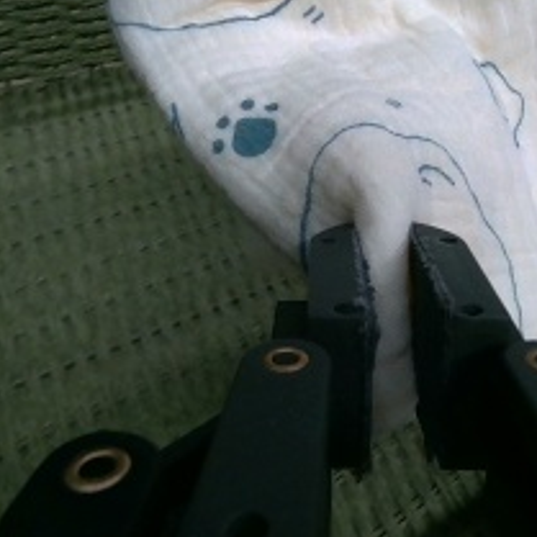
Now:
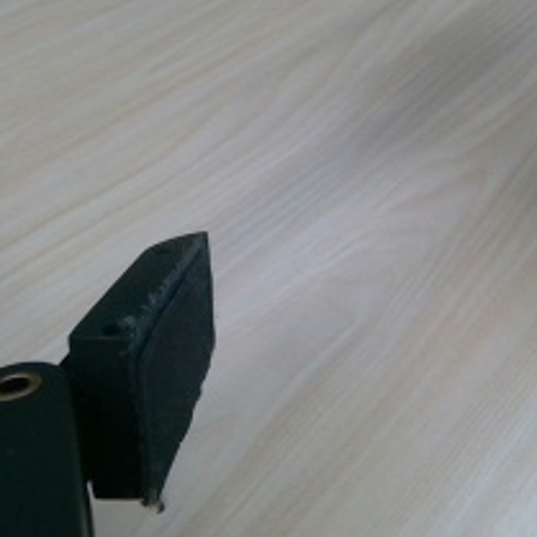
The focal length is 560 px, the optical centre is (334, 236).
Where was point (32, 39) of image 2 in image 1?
hidden
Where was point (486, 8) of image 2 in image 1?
out of view
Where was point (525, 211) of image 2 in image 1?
out of view
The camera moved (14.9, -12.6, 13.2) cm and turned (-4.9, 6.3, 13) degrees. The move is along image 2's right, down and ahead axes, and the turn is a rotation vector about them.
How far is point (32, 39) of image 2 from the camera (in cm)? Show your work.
Match in image 1: hidden, so can't triangulate
Depth ≈ 33.5 cm
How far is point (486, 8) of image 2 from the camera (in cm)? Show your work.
Match in image 1: out of view, so can't triangulate
Depth ≈ 41.8 cm
